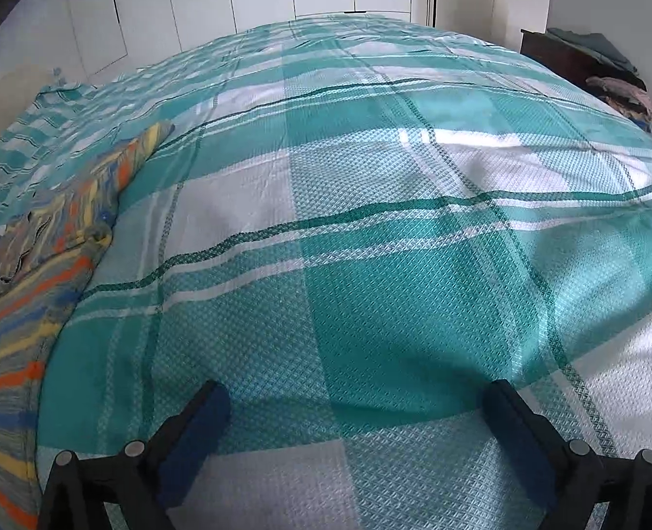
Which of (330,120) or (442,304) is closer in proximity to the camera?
(442,304)

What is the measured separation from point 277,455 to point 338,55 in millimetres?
446

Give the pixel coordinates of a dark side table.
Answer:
(588, 61)

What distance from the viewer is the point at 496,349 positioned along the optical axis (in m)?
0.085

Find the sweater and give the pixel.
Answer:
(14, 313)

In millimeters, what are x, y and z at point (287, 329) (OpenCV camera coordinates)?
(-13, 22, 101)

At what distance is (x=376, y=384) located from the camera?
0.279 feet

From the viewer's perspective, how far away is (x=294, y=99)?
0.785 ft

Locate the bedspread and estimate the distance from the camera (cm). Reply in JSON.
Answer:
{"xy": [398, 254], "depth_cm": 11.5}

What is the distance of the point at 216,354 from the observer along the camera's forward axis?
0.321ft

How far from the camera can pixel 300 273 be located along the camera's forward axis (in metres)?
0.114

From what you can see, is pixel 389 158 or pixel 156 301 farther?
pixel 389 158

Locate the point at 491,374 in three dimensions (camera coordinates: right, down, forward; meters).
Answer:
(0.053, 0.035, 0.081)

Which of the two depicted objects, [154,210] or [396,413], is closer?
[396,413]

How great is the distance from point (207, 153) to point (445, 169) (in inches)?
6.63

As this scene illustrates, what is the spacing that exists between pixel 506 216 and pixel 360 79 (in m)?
0.215

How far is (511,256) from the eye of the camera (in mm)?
108

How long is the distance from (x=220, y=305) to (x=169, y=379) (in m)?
0.036

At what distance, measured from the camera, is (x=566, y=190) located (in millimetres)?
140

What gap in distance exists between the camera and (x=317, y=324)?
0.100 m
